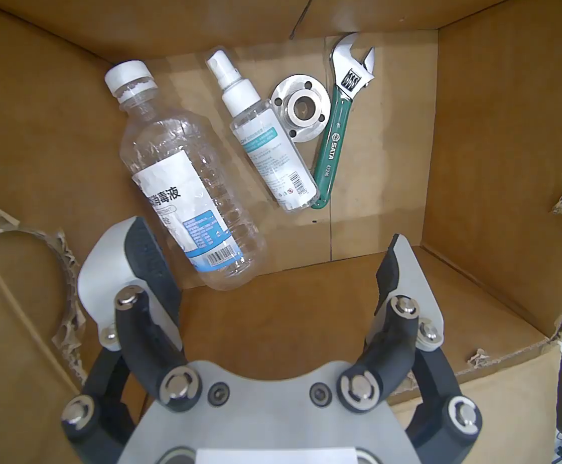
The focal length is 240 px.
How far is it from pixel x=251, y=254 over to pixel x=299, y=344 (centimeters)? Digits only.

7.8

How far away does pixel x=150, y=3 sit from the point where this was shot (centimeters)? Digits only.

10.5

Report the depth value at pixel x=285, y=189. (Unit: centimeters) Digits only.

20.2

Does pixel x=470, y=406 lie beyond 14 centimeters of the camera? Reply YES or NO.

NO.

